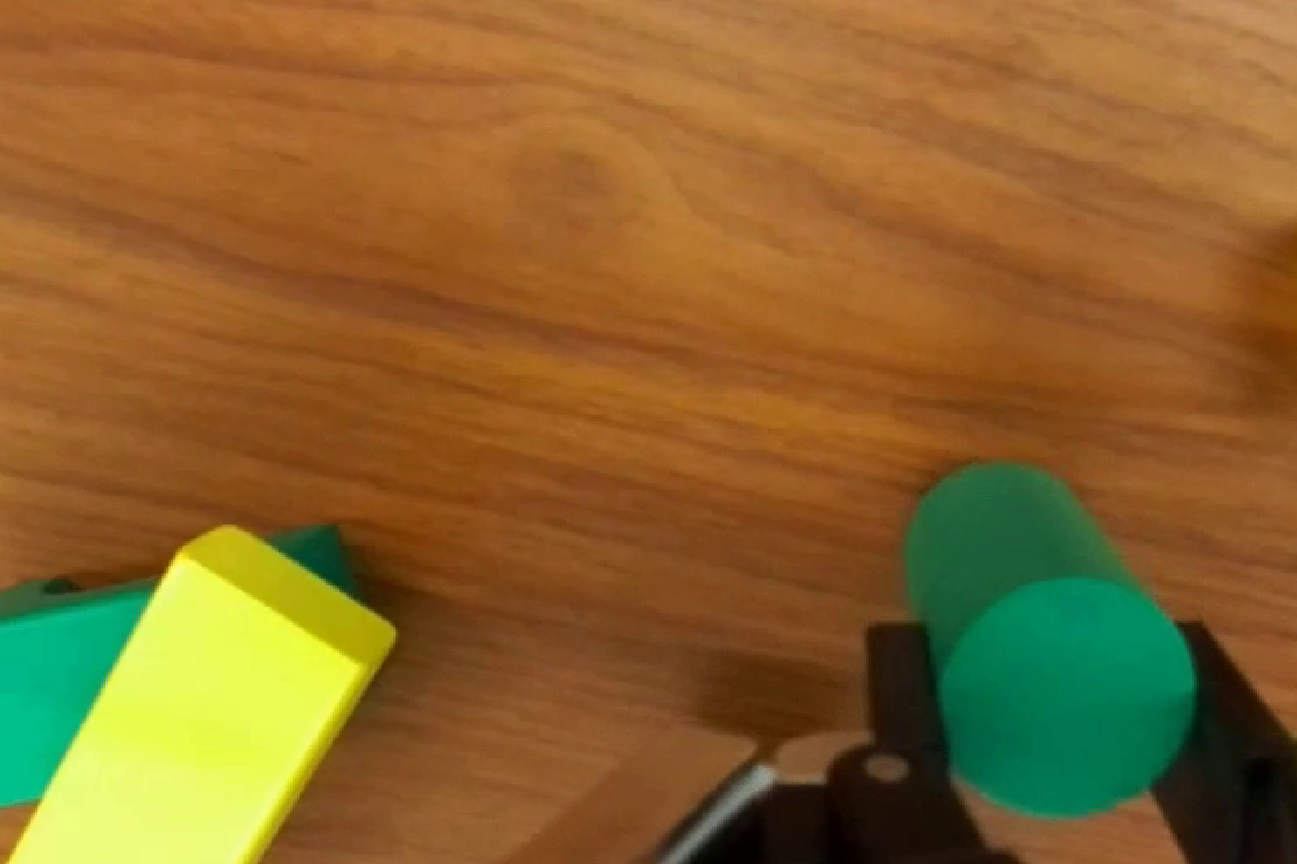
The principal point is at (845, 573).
Output the position of the green cylinder relative to the camera: x, y, z in m, axes x right, y down, z forward.
0.025, 0.009, 0.148
